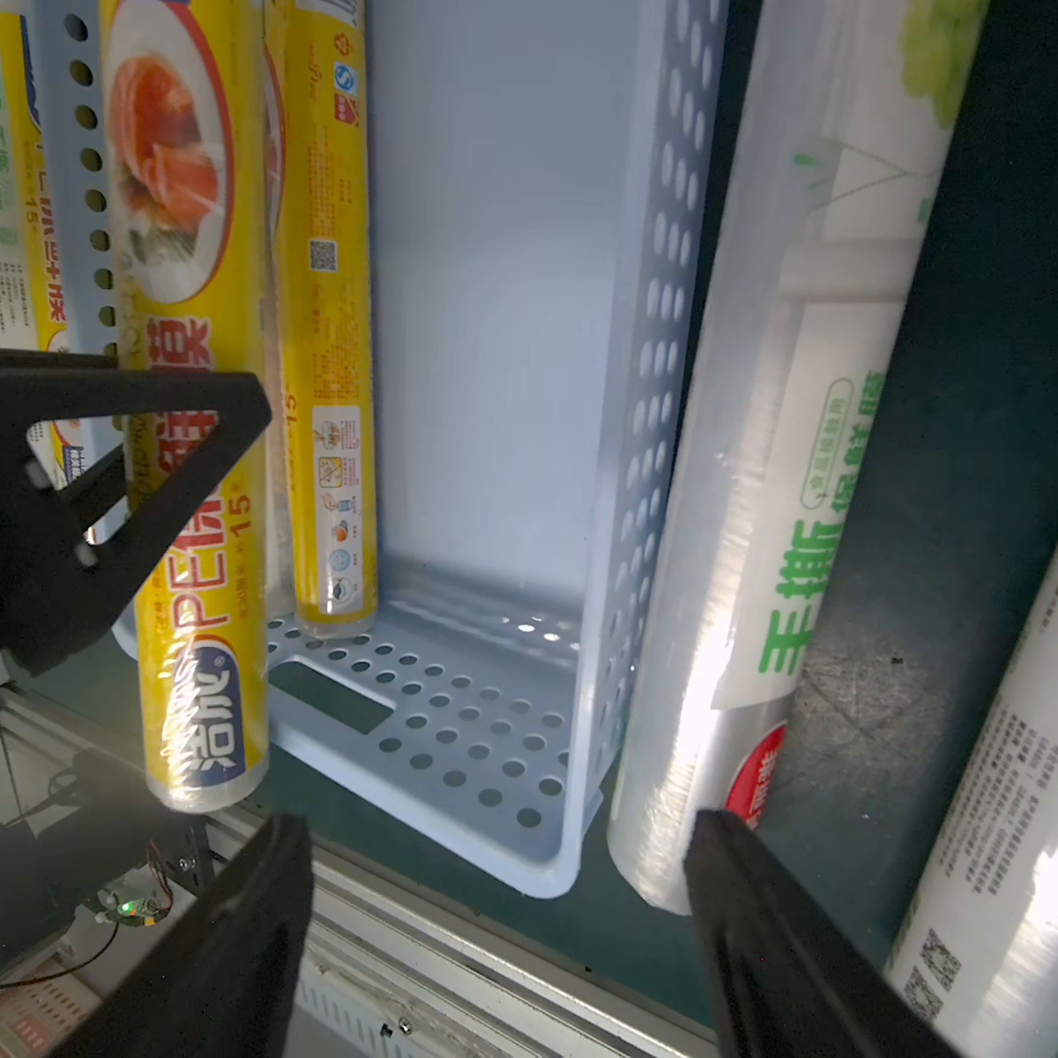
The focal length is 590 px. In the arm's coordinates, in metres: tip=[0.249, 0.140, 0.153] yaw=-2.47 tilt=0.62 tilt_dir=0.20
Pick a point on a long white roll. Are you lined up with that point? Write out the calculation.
Long white roll: at (860, 68)
Spot straight below the gripper: (679, 641)
Error right in the image ~ 0.031 m
Error up in the image ~ 0.136 m
Image right, in the arm's axes = (cos(yaw), sin(yaw)) = (cos(-2.47), sin(-2.47)) = (-0.783, -0.622)
Image up, in the arm's axes = (-sin(yaw), cos(yaw)) = (0.622, -0.783)
Move = error right * image right + error up * image up = 0.031 * (-0.783, -0.622) + 0.136 * (0.622, -0.783) = (0.060, -0.126) m
Goal = tip + move = (0.249, 0.140) + (0.060, -0.126) = (0.309, 0.014) m
Distance to move = sqrt(0.060**2 + (-0.126)**2) = 0.140 m
Lined up (within 0.02 m)? 0.140 >= 0.02, so no
